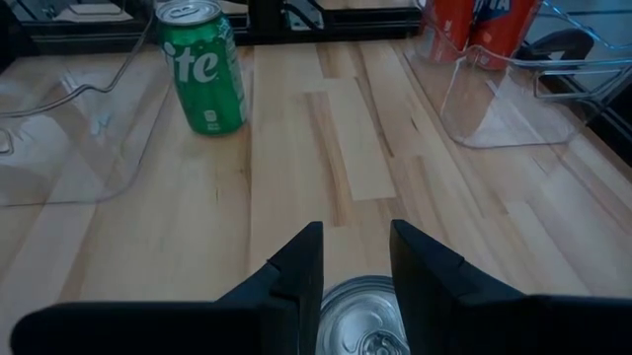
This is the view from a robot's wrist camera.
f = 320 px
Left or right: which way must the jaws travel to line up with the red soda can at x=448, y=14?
right
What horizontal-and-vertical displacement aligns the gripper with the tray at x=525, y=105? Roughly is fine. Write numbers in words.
right by twenty-five centimetres and up by zero centimetres
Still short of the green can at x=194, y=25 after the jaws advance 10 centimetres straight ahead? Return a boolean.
true
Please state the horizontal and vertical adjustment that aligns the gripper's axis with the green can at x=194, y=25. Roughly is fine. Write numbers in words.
left by eleven centimetres and up by eight centimetres
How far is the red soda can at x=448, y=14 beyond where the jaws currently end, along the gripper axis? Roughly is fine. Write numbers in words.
thirty-five centimetres
